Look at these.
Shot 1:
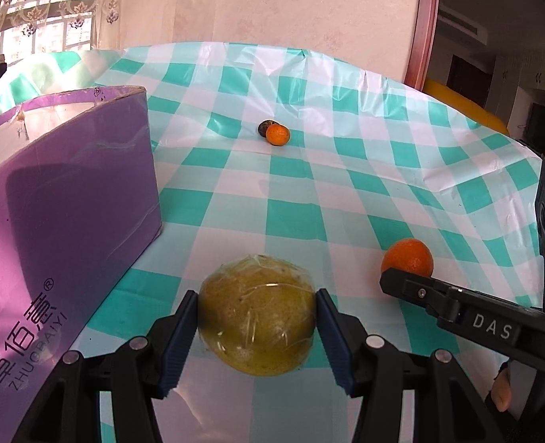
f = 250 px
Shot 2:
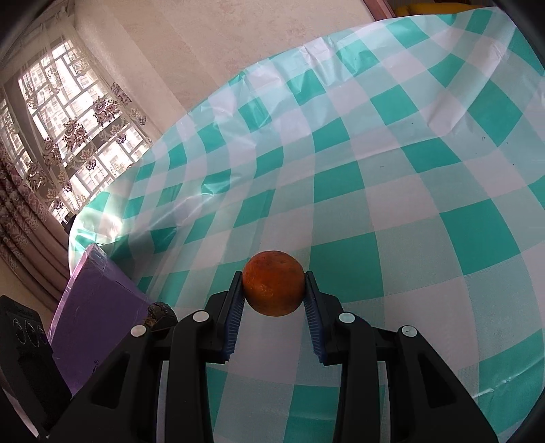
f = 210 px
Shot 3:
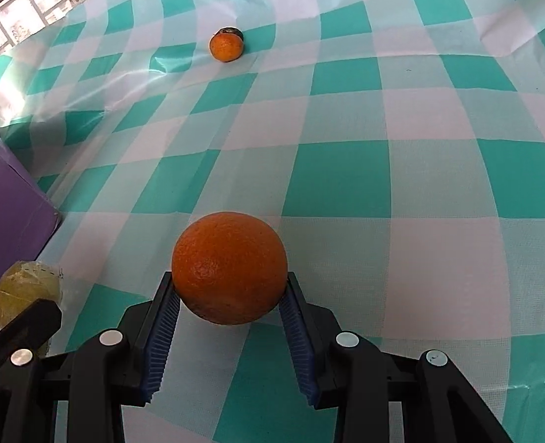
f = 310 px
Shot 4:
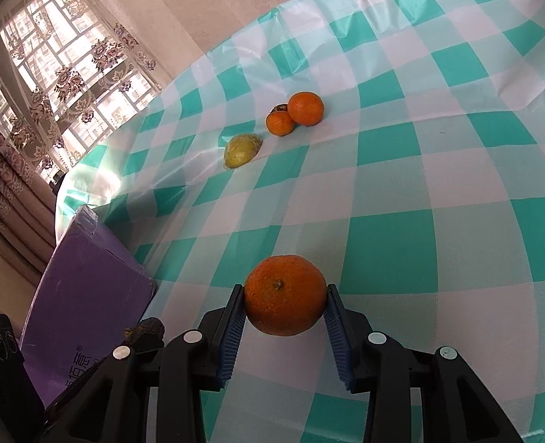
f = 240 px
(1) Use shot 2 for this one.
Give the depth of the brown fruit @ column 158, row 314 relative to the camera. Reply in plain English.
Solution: It's about 13.3 cm away.
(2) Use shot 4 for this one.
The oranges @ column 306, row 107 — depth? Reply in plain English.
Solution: It's roughly 25.9 cm from the lens.
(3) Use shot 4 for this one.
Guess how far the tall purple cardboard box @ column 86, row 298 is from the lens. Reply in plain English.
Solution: Looks like 17.8 cm.
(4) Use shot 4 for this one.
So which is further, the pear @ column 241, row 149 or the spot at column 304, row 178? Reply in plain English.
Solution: I'd go with the pear @ column 241, row 149.
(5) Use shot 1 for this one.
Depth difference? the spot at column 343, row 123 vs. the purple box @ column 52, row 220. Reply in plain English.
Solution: Something like 35.6 cm.
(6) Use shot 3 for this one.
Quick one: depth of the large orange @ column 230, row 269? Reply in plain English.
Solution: Maybe 9.6 cm.
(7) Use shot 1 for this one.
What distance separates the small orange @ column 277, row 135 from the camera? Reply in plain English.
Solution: I'd say 36.2 cm.
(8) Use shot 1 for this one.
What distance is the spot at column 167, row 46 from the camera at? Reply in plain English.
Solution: About 37.3 cm.
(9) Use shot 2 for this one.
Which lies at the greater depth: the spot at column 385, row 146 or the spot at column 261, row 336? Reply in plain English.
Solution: I'd go with the spot at column 385, row 146.
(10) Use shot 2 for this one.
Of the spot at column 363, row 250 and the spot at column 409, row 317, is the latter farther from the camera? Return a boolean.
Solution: False
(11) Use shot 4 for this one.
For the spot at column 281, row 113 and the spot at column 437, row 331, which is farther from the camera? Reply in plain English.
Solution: The spot at column 281, row 113 is farther.
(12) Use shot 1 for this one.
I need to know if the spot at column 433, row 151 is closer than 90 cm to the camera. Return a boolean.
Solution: True
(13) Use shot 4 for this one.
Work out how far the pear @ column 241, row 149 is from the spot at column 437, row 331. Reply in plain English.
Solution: Looks like 29.2 cm.
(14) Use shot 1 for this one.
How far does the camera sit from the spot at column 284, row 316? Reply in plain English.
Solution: Depth: 9.4 cm.
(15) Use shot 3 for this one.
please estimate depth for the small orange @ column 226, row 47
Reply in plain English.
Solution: Maybe 28.8 cm.
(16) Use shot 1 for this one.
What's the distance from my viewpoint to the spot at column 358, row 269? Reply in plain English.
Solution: Looks like 19.6 cm.
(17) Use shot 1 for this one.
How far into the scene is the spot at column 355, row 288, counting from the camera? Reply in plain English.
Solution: It's 17.9 cm away.
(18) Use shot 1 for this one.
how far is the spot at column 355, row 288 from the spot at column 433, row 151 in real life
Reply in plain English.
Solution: Roughly 39.3 cm.
